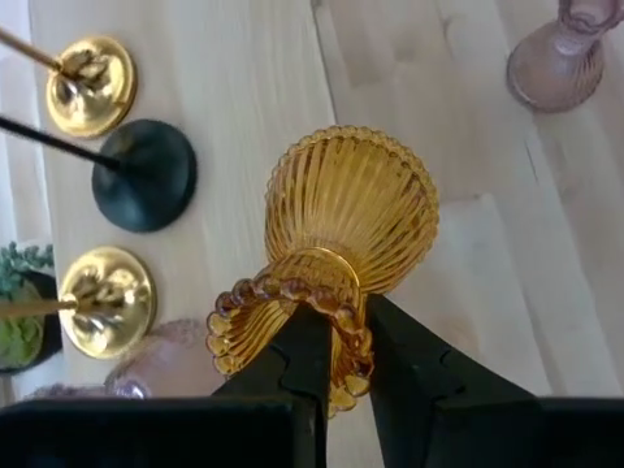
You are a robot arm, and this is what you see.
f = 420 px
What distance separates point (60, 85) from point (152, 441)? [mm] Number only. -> 287
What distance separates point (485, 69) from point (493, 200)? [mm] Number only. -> 112
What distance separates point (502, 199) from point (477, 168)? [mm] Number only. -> 32
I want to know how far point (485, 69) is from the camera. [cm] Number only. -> 35
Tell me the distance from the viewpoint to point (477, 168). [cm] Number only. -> 35
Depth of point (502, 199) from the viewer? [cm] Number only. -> 34
